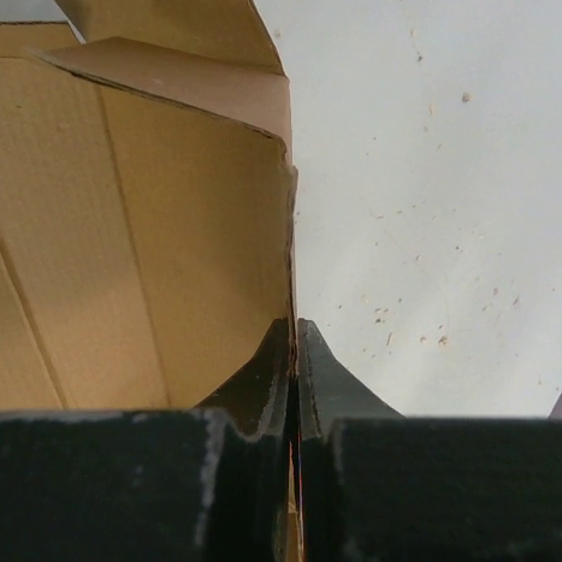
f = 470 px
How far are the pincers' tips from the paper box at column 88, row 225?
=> 11.9 centimetres
